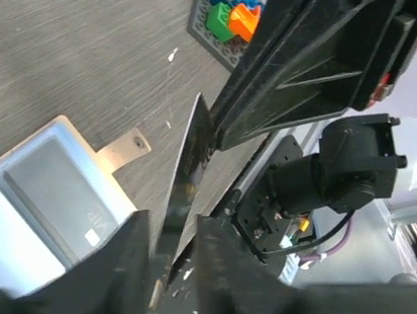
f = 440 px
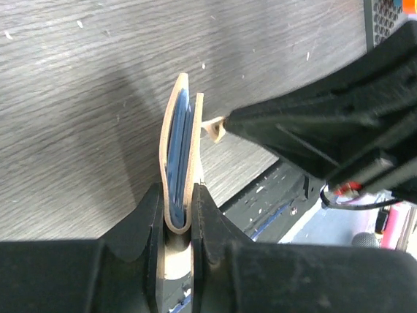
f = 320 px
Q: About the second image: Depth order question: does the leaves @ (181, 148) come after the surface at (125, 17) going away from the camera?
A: No.
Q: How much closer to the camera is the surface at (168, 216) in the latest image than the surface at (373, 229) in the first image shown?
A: 24.4 inches.
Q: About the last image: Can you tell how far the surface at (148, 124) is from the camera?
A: Roughly 7.9 inches.
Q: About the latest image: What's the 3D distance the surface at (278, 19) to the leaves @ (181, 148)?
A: Roughly 7.7 inches.
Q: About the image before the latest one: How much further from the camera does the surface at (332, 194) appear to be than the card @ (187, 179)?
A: Roughly 12.3 inches.
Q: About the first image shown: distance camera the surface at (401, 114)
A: Roughly 29.3 inches.
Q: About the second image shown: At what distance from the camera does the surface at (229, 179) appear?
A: Roughly 11.3 inches.
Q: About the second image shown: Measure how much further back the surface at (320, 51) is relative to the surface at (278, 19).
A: Roughly 3.0 inches.
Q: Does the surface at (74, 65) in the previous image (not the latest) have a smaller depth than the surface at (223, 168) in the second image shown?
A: No.
